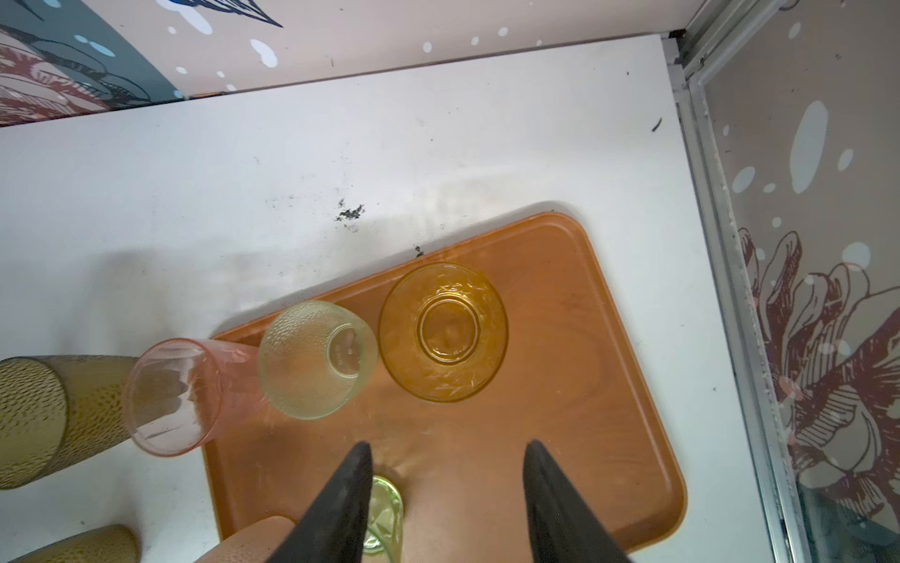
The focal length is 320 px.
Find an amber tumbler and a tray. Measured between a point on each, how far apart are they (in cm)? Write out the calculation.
Amber tumbler: at (108, 544), depth ~ 25.7 cm
Tray: at (567, 393), depth ~ 27.6 cm
Gap across the image ~ 39.7 cm
Depth gap = 27.6 - 25.7 = 1.9 cm
Distance = sqrt(gap across the image**2 + depth gap**2) = sqrt(39.7**2 + 1.9**2) = 39.7 cm
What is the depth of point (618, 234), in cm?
29.7
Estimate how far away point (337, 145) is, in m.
0.323
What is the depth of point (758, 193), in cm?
30.7
